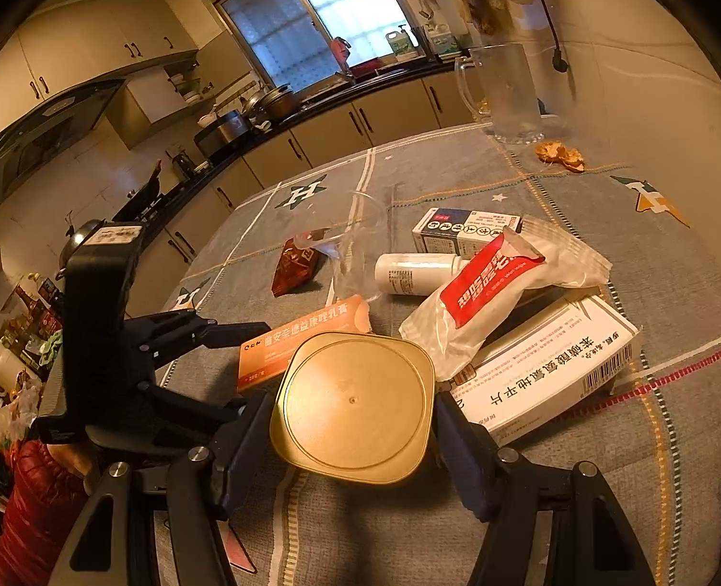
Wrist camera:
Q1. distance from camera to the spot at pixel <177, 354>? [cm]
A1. 17.4

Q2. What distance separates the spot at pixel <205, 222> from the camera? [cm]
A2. 122.3

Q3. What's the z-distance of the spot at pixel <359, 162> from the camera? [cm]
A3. 48.5

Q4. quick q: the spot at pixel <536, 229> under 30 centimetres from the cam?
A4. Yes.

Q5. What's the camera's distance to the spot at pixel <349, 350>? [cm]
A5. 12.1

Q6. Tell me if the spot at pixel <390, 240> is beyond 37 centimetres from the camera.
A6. No.

